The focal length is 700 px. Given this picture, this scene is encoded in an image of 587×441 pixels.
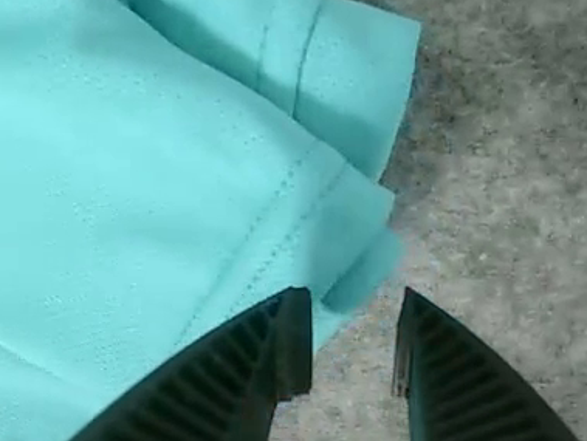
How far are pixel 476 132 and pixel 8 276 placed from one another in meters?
0.108

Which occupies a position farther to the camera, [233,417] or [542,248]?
[542,248]

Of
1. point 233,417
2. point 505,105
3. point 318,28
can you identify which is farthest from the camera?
point 505,105

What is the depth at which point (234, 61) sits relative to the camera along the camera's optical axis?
13.4 centimetres

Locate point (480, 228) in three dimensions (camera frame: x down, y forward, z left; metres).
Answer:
(0.002, 0.165, -0.045)

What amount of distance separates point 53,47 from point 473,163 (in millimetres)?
91

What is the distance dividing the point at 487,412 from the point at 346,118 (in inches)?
2.47

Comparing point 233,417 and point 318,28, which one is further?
point 318,28

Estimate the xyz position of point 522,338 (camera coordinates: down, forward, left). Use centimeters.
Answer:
(3.1, 17.9, -6.0)

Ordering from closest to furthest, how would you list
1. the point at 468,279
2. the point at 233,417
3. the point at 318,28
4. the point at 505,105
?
the point at 233,417, the point at 318,28, the point at 505,105, the point at 468,279

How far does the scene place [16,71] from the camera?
0.440 feet

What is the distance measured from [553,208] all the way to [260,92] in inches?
2.96

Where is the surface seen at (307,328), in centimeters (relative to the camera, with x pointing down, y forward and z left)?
(1.9, 12.6, -0.3)

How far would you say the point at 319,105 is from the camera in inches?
5.26

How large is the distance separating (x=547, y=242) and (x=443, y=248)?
2.5cm

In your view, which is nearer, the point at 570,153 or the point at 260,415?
the point at 260,415

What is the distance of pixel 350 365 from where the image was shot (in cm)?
19.0

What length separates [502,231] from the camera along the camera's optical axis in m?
0.164

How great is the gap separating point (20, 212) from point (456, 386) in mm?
100

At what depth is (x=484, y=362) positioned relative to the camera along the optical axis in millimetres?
106

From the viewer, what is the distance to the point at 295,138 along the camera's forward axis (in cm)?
13.0

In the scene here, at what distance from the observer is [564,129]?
15.1 centimetres

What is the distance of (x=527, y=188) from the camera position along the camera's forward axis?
15.8 cm
